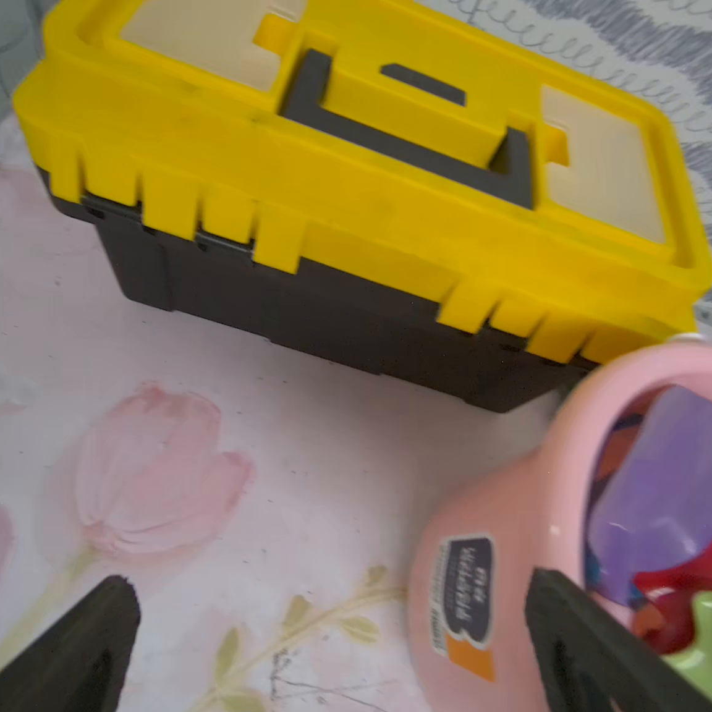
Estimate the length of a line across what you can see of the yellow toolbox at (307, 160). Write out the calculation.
Physical size ≈ 32.5 cm
Edge pixels: (29, 75), (709, 285)
Size in the image = √((709 − 29)² + (285 − 75)²) = 712 px
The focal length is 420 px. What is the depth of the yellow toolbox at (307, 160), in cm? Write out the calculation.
Distance from the camera = focal length × physical size / size in the image = 420 × 32.5 / 712 = 19.2 cm
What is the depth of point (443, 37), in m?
0.238
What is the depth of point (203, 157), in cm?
18.3
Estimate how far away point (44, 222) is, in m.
0.332
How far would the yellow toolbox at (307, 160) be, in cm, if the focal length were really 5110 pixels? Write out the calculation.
Distance from the camera = focal length × physical size / size in the image = 5110 × 32.5 / 712 = 233.3 cm
